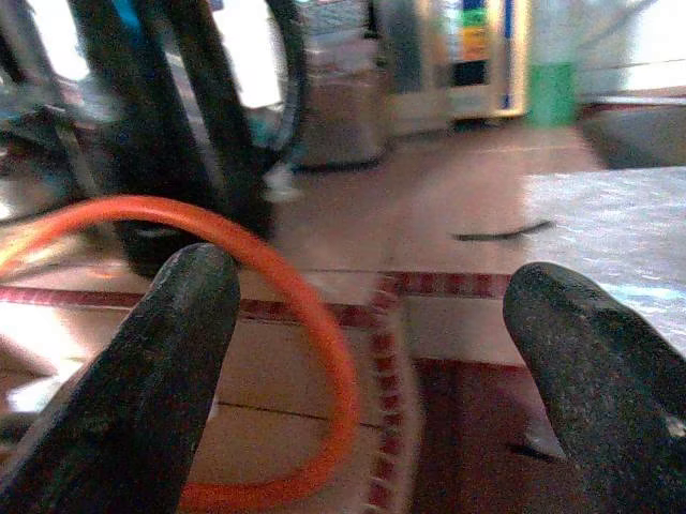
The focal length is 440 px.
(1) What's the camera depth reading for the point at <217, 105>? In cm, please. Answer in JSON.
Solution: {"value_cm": 33.8}
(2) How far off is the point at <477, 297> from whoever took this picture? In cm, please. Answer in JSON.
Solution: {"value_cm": 29.5}
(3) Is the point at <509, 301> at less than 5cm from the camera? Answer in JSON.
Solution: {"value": false}
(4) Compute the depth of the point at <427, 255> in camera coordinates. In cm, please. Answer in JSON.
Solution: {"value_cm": 34.0}
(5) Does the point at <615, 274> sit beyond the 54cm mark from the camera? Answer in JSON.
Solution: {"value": false}
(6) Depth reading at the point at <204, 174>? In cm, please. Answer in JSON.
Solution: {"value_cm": 34.4}
